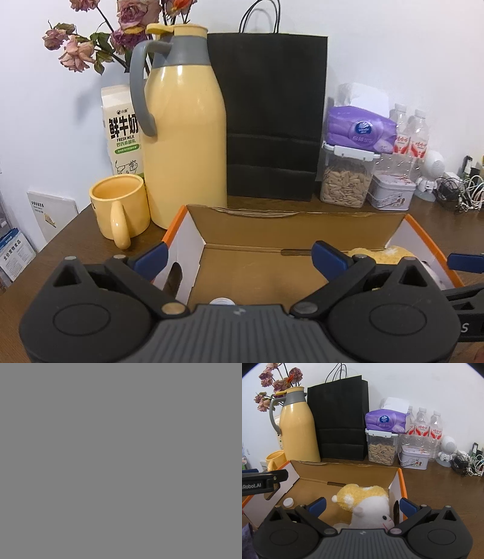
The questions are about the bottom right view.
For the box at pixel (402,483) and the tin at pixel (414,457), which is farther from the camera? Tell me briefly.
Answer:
It would be the tin.
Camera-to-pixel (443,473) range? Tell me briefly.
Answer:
0.359 metres from the camera.
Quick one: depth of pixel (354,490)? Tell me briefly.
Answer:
It's roughly 0.212 metres from the lens.
